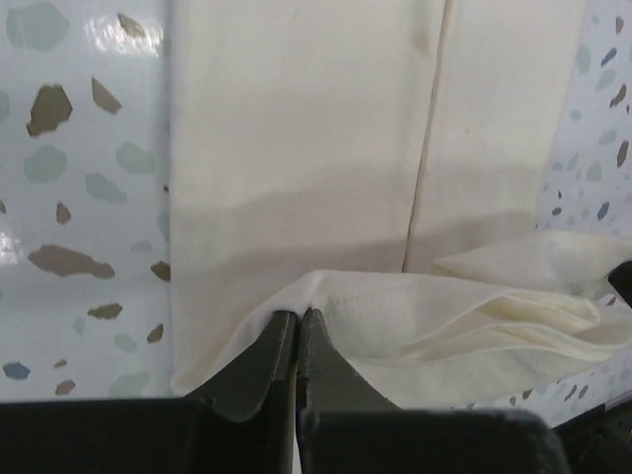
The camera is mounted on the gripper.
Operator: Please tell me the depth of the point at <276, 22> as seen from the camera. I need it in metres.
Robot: 0.181 m.
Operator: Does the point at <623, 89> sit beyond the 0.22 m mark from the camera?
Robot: Yes.
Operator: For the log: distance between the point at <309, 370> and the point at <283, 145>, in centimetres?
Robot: 13.2 cm.
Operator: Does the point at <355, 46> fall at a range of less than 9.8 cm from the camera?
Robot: No.
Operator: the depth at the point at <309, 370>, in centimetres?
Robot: 8.8 cm.
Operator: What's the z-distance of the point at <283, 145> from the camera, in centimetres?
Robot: 19.8 cm.
